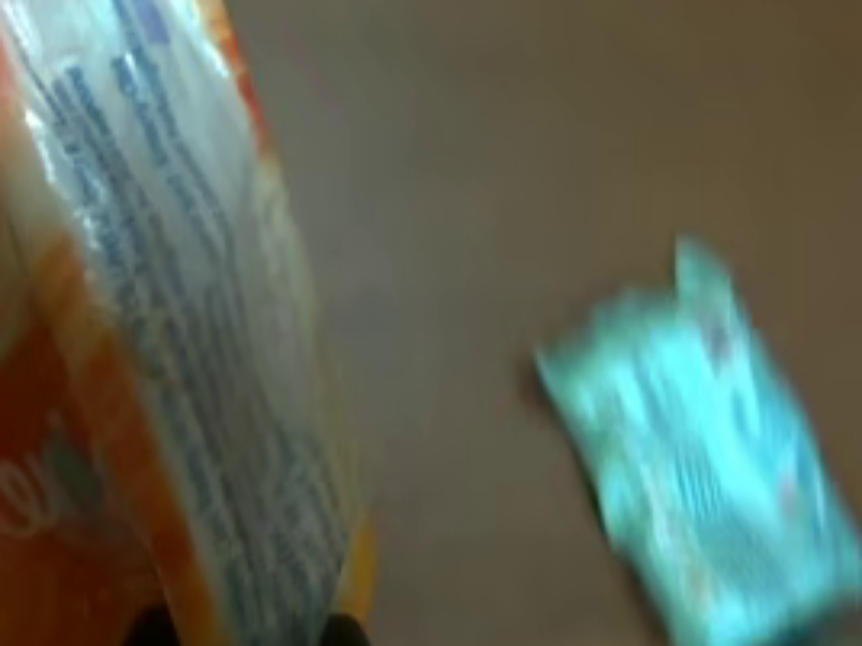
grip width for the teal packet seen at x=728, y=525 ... 3.1 inches
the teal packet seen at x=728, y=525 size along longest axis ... 5.0 inches
